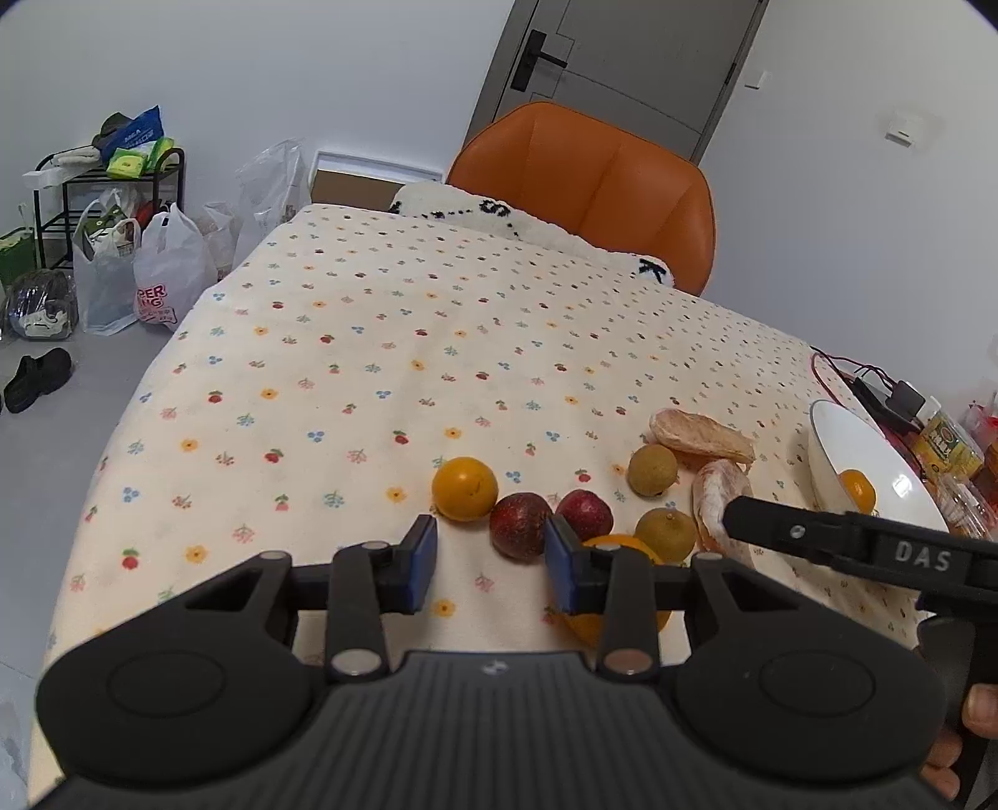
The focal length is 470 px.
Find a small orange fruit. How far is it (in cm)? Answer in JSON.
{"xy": [466, 490], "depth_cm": 17.4}
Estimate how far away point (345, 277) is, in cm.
29.4
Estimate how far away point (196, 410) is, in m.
0.174
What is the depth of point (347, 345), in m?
0.239
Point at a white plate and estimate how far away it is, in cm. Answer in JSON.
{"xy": [843, 442], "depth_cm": 32.8}
